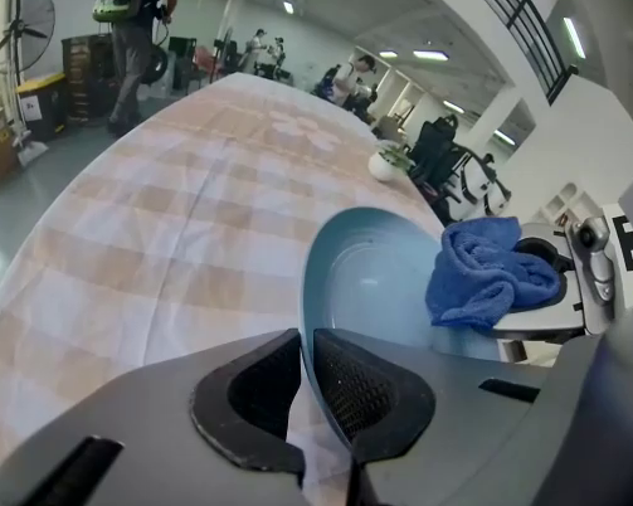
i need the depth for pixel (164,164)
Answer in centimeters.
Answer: around 15.4 cm
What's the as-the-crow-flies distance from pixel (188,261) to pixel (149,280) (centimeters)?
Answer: around 3.0 cm
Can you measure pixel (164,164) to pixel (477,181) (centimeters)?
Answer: around 282.7 cm
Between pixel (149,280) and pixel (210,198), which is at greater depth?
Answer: pixel (210,198)
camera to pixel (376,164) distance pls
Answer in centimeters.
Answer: around 34.2 cm
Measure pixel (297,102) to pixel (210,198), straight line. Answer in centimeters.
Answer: around 57.8 cm
